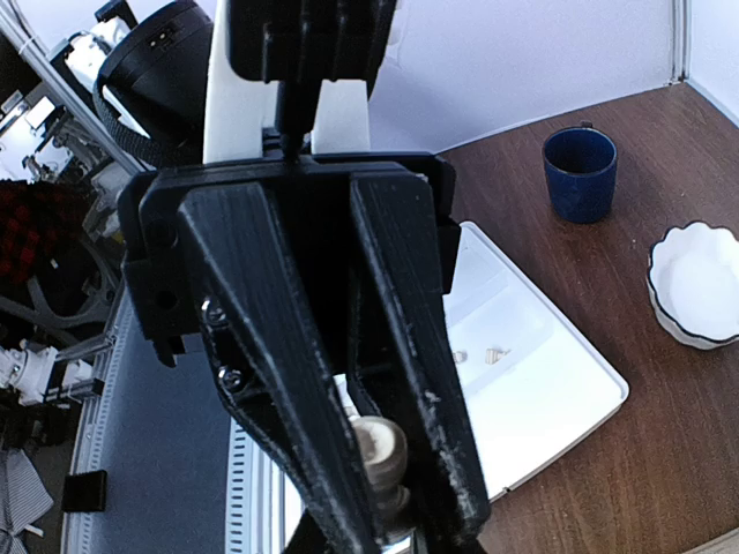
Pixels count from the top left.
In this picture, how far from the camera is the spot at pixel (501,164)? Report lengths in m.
Maybe 0.539 m.
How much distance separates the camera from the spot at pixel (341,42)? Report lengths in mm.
The spot at pixel (341,42) sits about 70 mm away.
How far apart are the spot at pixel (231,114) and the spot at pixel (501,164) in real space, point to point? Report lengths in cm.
Just about 50.9 cm.
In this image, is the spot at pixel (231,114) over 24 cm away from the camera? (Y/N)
N
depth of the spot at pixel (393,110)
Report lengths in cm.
Depth: 61.1 cm.
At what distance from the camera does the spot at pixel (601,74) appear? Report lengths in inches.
The spot at pixel (601,74) sits about 21.5 in away.
